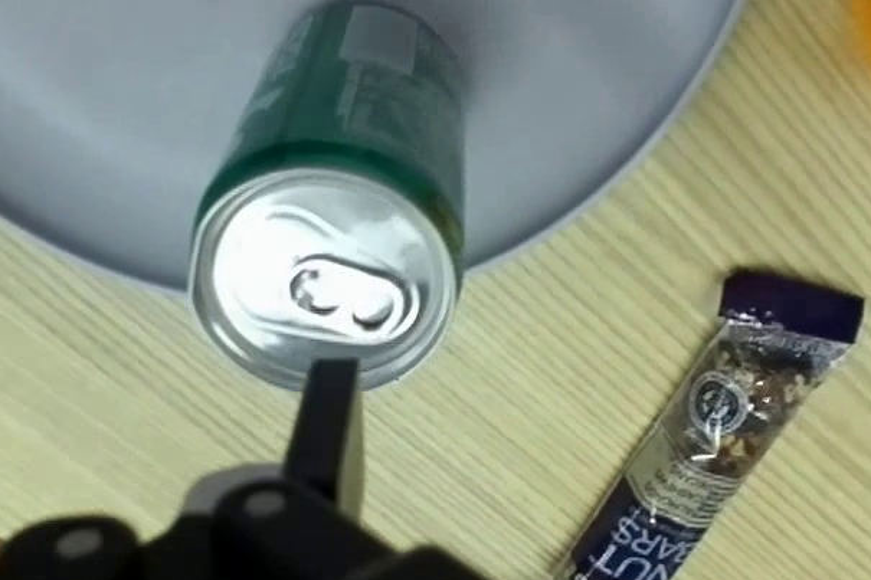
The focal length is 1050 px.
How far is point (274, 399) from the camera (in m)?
0.359
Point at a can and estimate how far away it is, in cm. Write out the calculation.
Pixel: (326, 271)
Endpoints: (205, 194), (461, 194)
Span in pixels = 461 - 205 = 256 px
Actual span ≈ 5.1 cm
Depth = focal length * actual span / span in pixels = 1050 * 5.1 / 256 = 20.9 cm
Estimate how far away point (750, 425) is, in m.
0.328
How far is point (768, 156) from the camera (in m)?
0.303
